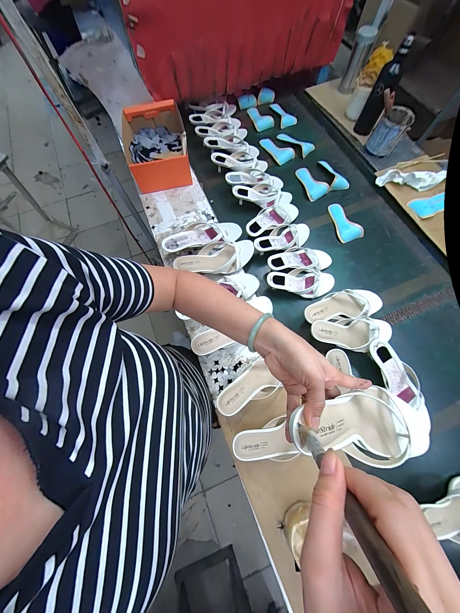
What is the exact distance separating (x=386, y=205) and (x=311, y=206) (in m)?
0.292

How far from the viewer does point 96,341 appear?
19.8 centimetres

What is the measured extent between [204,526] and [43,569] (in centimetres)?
136.0

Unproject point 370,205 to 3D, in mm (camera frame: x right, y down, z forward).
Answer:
(554, -400, 804)

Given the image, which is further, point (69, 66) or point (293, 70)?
point (293, 70)

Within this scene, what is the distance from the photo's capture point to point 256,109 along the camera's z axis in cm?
107.7

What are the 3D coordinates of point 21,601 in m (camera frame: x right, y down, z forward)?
(-0.117, 0.165, 0.114)

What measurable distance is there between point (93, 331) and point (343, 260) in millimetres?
754

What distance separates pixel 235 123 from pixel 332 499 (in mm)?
1271

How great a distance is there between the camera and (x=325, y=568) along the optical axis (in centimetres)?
10.6

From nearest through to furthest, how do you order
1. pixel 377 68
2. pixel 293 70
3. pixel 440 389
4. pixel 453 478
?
pixel 453 478 < pixel 440 389 < pixel 377 68 < pixel 293 70

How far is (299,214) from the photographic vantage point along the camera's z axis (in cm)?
76.1

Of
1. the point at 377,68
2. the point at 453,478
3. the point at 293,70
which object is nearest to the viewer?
the point at 453,478

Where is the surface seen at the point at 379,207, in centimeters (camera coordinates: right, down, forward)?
(57.9, -38.5, 79.3)

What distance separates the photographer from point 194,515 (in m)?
1.069

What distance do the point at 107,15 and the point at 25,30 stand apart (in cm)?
67.1

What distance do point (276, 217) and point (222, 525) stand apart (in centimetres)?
151.6

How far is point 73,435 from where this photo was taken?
0.505 ft

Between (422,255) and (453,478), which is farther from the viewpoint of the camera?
(422,255)

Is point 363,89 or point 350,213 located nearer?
point 350,213

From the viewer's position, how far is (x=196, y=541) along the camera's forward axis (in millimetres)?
1041

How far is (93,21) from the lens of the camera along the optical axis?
0.990 m

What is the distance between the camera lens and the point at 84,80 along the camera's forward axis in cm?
71.4
